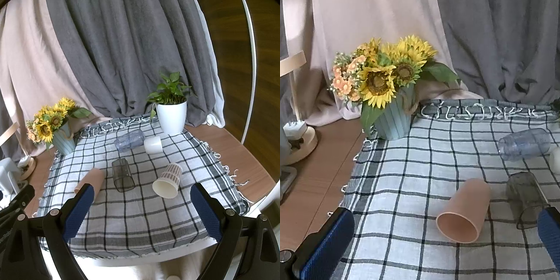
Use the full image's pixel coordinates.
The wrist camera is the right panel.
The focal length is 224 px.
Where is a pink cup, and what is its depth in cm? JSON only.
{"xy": [465, 213], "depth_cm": 33.1}
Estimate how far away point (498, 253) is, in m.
0.34
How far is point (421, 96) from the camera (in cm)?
70.1
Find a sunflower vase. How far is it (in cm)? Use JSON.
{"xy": [392, 117], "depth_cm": 57.2}
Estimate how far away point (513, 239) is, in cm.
35.9
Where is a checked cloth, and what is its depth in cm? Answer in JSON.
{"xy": [434, 277], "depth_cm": 30.7}
